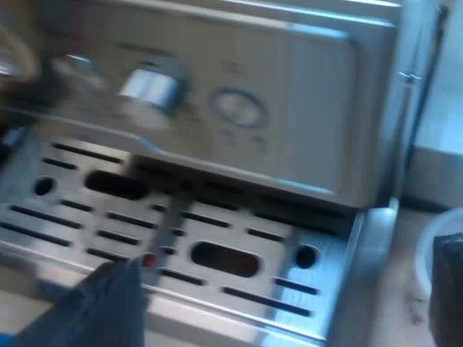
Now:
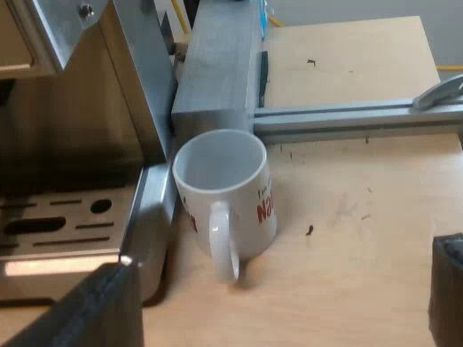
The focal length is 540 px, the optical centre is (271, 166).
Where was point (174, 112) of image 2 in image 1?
[416, 145]
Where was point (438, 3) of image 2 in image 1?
out of view
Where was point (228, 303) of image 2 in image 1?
out of view
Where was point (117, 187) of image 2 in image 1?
[329, 234]
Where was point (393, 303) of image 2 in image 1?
out of view
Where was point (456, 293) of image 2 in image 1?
on the gripper
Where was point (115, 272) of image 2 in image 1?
on the gripper
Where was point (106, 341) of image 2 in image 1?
on the gripper
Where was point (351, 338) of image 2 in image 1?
out of view
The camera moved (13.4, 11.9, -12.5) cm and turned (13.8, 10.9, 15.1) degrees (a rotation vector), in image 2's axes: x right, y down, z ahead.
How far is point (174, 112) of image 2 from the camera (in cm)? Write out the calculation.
Same point in image 1: (416, 145)
Lens distortion: small
Without the rotation = (416, 145) rotated by (-13.8, -10.9, -15.1) degrees = (319, 251)
Parallax in x = 319 - 174 = 145 px
Pixels from centre = 319 - 271 = 48 px
Depth = (focal length * move right - pixels from centre * move ahead) / parallax = (540 * 13.4 - 48 * (-12.5)) / 145 = (7236 - (-600)) / 145 = 7836 / 145 = 54.0 cm
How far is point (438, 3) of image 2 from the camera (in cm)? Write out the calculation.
Same point in image 1: out of view, so can't triangulate
Depth ~ 132.3 cm
